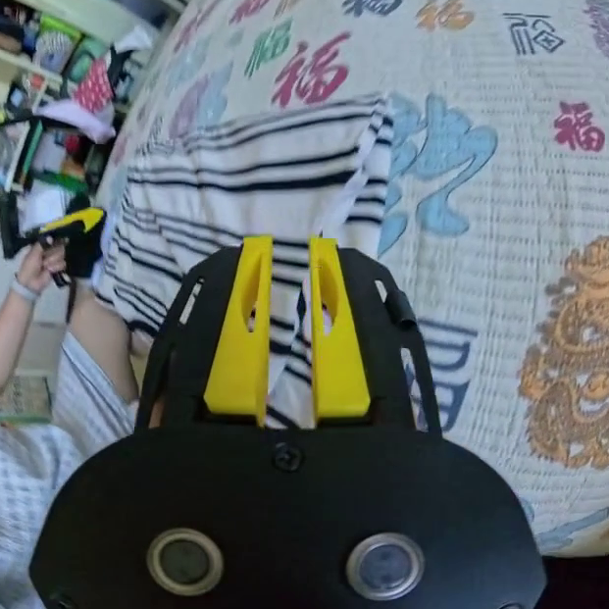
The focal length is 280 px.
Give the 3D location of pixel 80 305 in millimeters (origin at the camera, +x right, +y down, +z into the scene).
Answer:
(-517, 28, 518)

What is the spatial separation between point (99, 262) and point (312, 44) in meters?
0.656

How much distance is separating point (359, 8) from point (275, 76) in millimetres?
151

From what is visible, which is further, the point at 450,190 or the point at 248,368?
the point at 450,190

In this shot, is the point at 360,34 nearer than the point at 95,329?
Yes

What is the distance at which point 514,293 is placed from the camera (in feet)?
0.544

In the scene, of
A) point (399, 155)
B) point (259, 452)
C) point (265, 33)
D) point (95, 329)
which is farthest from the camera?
point (95, 329)

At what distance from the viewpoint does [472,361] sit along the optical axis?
0.590 feet

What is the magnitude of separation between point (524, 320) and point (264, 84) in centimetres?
40.1

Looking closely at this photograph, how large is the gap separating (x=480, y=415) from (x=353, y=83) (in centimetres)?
32.2

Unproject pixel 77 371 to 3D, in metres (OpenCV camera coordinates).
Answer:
(-0.447, 0.159, 0.441)

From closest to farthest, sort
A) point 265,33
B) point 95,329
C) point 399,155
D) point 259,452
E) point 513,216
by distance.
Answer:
point 259,452
point 513,216
point 399,155
point 265,33
point 95,329

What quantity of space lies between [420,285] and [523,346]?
0.296 ft

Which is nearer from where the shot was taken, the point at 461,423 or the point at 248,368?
the point at 248,368

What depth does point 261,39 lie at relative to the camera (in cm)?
30.7

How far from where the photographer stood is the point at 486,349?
0.576 ft

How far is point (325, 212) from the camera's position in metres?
0.223

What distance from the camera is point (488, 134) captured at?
16.6 centimetres

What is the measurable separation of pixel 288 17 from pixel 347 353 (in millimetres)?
499

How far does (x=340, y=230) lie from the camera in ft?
0.767

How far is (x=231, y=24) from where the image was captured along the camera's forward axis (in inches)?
14.40

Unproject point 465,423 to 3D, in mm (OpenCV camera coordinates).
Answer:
(117, 92, 178)

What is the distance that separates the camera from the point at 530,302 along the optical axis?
0.160m
